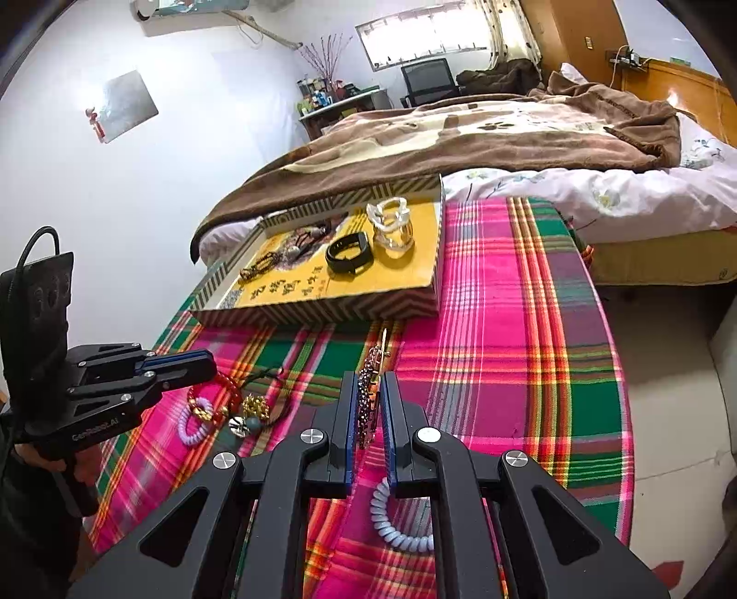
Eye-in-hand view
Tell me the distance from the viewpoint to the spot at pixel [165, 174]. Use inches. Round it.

Depth: 45 in.

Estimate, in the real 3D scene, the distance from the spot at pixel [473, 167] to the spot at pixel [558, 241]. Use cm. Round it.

That's roughly 38 cm.

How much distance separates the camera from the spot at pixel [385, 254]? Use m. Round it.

Roughly 0.31 m from the viewpoint.

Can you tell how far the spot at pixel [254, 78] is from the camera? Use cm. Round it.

156 cm.

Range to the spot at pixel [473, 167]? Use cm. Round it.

The depth is 52 cm.

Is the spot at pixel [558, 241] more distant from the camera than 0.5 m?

no

